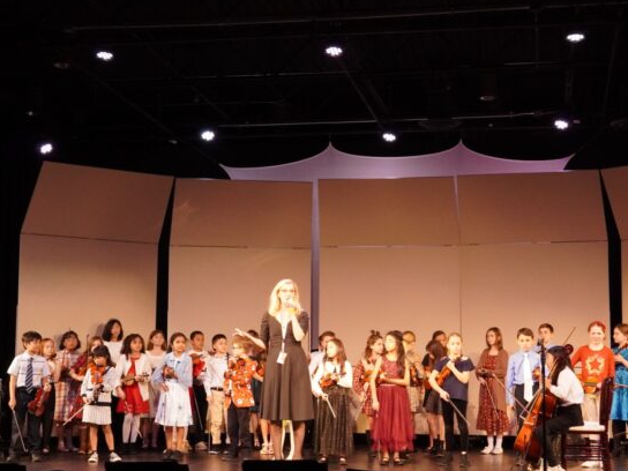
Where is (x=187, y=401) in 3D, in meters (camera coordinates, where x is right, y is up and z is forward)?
(-1.43, -1.88, 10.70)

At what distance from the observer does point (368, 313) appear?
13.6 meters

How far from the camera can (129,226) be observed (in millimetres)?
13784

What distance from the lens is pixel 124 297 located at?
13.6m

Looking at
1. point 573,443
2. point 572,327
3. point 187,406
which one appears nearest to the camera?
point 573,443

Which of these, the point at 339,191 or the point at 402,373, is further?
the point at 339,191

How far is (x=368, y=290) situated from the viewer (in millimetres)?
13629

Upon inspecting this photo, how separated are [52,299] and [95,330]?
74 centimetres

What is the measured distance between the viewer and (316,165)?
1422cm

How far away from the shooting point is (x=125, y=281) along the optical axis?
13698mm

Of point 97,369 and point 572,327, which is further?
point 572,327

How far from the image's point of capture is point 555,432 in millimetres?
8145

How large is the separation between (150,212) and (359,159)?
319cm

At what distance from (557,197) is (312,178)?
366 cm

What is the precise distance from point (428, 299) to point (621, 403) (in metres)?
3.34

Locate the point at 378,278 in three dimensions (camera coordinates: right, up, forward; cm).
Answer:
(93, -63, 1363)

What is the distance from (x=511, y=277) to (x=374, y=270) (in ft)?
6.48

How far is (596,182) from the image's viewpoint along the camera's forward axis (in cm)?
1282

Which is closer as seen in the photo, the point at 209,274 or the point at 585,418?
the point at 585,418

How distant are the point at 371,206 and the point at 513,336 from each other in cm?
273

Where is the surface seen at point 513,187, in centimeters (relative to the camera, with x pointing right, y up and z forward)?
(279, 67, 1306)

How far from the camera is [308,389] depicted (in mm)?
7849

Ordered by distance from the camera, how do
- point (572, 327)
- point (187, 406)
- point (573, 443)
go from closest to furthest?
point (573, 443) < point (187, 406) < point (572, 327)
